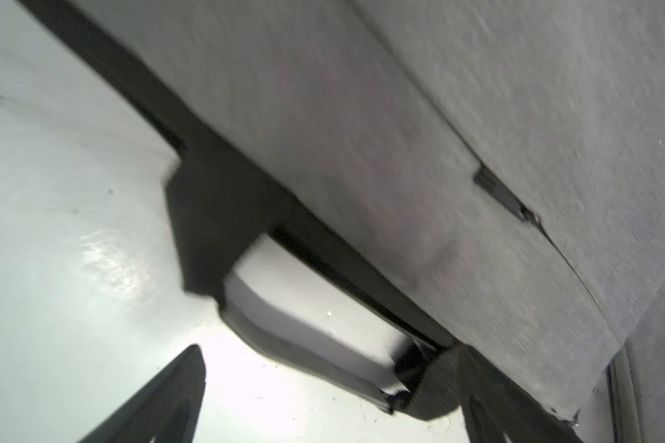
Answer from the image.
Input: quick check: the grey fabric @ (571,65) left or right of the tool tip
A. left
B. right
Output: B
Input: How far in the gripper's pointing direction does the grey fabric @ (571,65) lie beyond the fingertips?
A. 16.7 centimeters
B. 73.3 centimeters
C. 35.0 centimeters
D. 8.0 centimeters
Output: D
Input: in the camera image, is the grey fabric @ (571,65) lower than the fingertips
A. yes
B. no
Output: B
